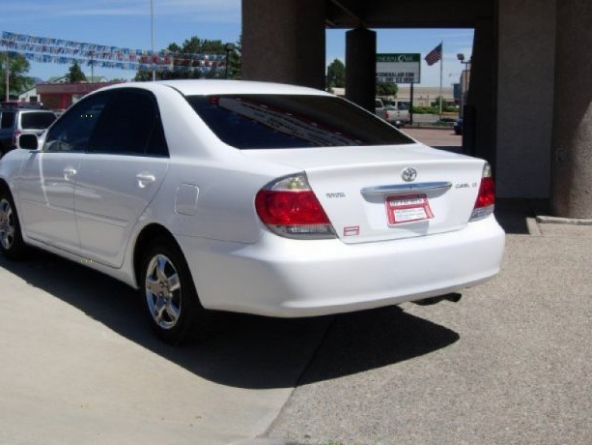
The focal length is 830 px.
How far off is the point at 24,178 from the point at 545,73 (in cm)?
800

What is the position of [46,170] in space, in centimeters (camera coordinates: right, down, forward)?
(-210, -43, 690)

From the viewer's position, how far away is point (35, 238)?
23.7 ft

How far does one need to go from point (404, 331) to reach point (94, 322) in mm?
2249

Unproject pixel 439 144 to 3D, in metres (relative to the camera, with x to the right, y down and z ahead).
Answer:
(5.78, -3.13, 33.41)

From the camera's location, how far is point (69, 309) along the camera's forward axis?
20.8ft

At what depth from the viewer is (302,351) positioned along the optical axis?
5.53 meters

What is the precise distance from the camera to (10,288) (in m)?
6.91

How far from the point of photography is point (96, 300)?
6.64m

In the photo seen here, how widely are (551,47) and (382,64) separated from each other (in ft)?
187

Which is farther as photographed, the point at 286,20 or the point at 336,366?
the point at 286,20

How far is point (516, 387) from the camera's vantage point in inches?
190

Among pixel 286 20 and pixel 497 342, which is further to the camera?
pixel 286 20

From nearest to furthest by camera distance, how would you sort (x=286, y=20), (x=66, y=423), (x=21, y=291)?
(x=66, y=423), (x=21, y=291), (x=286, y=20)

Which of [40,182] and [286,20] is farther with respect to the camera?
[286,20]

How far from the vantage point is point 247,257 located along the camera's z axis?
4630 millimetres

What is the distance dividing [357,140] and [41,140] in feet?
10.4

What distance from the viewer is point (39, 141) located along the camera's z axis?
7363mm

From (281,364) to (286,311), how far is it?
82cm

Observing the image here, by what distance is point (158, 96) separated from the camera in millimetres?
5833

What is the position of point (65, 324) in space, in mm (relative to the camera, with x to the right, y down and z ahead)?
(-1668, 736, 5949)

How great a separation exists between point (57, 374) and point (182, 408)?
0.92 m

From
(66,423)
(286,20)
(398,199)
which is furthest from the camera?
(286,20)
